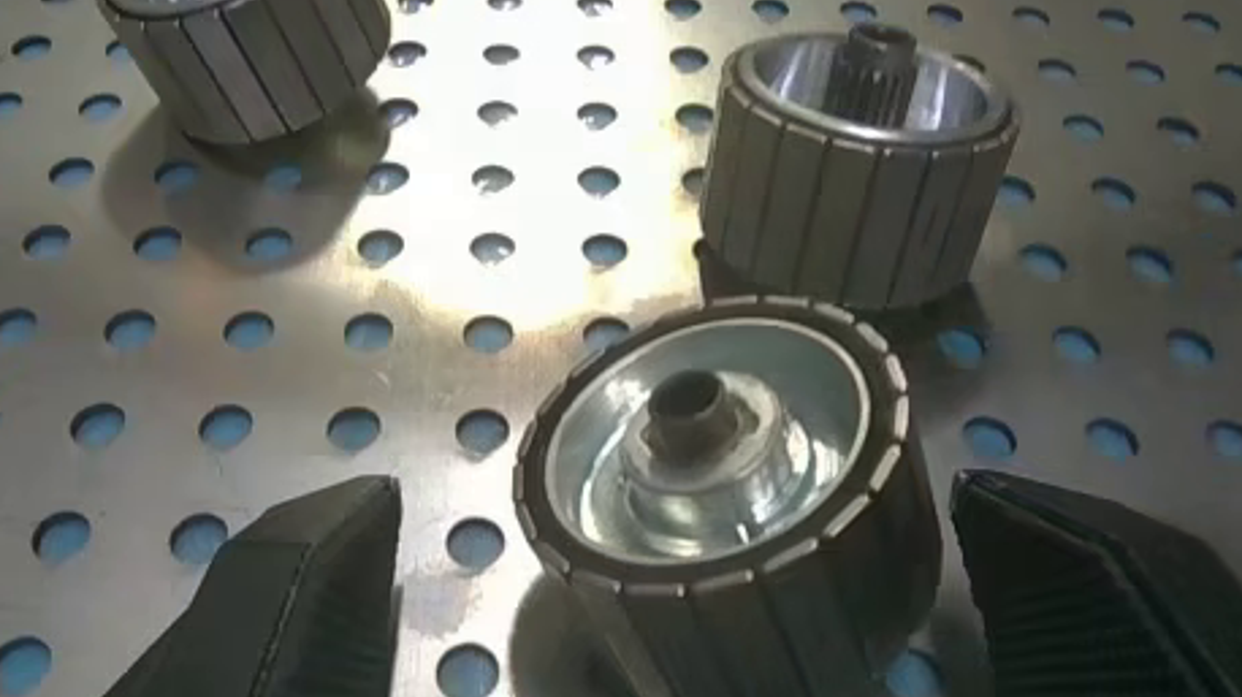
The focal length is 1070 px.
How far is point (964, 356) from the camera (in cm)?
13.2
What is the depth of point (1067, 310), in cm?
13.6
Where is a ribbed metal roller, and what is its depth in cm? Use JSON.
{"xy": [719, 481], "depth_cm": 9.1}
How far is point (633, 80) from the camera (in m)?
0.166
